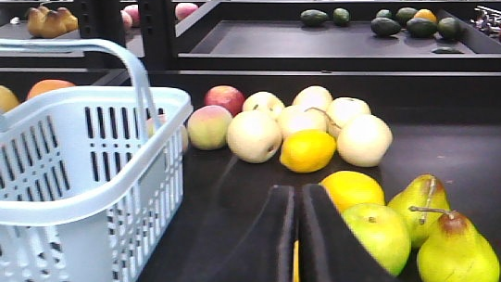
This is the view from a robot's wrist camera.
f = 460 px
Which horizontal direction does the yellow fruit @ (307, 151) take toward the handle in this image, right or left?

left

Hey, the place where the basket @ (58, 149) is: how would the yellow fruit @ (307, 151) have to move to get there, in the camera's left/right, up/down and forward/back?

left 32.8cm; up 1.0cm; back 6.6cm

Using the yellow fruit @ (307, 151) as the anchor, which vertical direction in the image is the handle? Answer up or down.

up

